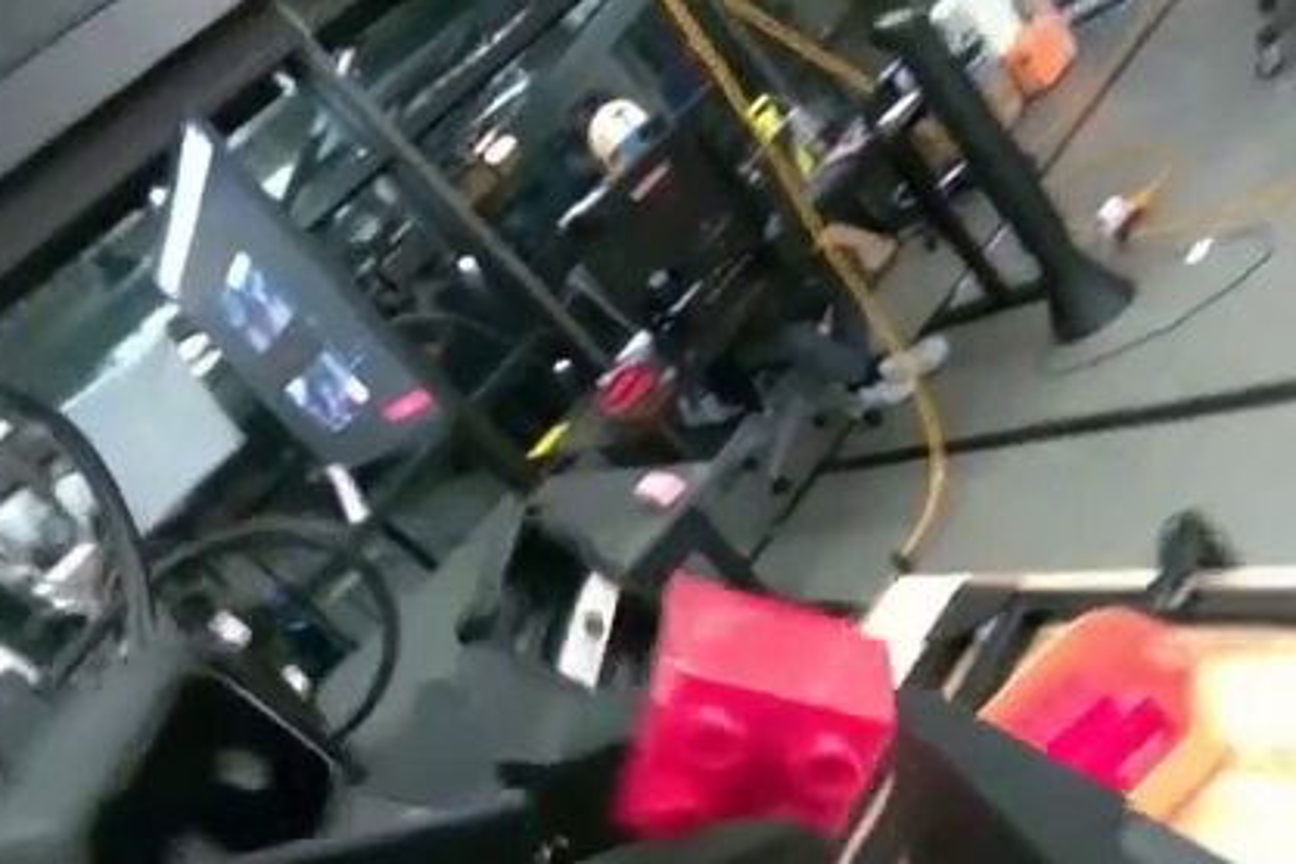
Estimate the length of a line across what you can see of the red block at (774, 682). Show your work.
Real size ≈ 3.5 cm
Opposite edges: (741, 820), (794, 603)
Size in pixels = √((794 − 741)² + (820 − 603)²) = 223 px
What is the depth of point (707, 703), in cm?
14.3
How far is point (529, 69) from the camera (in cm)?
367.6
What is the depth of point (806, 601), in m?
2.83
